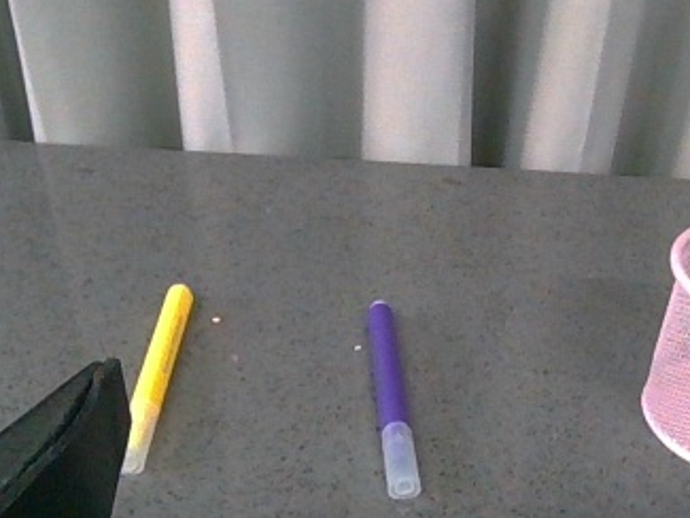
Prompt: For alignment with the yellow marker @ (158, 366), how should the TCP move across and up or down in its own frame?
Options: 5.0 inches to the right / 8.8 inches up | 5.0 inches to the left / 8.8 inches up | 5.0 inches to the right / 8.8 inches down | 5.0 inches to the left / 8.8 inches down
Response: 5.0 inches to the left / 8.8 inches down

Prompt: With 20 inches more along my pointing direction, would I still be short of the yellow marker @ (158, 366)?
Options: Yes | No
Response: No

